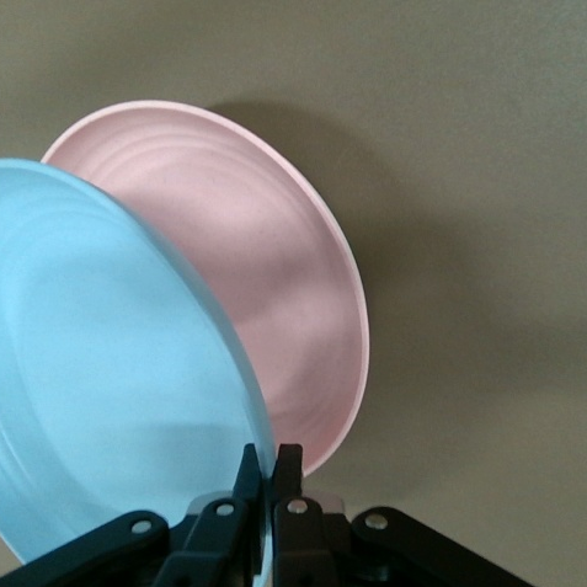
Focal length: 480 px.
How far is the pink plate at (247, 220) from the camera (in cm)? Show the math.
True span ~ 16.4 cm
Edges: (120, 105), (362, 396)
Apparent span = sqrt((362 - 120)**2 + (396 - 105)**2) = 378 px
Depth = focal length * true span / apparent span = 480 * 16.4 / 378 = 20.8 cm
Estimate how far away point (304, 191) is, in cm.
20.2
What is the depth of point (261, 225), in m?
0.215
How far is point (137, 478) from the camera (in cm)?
21.2
